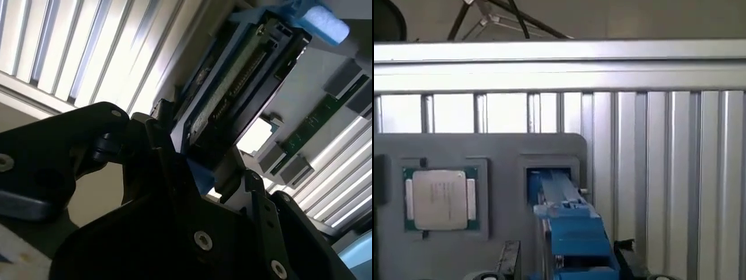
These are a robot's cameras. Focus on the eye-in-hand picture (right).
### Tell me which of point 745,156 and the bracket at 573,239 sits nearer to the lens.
bracket at 573,239

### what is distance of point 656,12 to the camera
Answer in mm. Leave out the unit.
1081

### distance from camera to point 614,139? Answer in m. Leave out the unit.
0.266

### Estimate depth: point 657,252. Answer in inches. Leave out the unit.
10.7

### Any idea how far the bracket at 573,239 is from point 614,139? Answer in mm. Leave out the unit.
162

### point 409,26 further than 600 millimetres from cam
Yes.

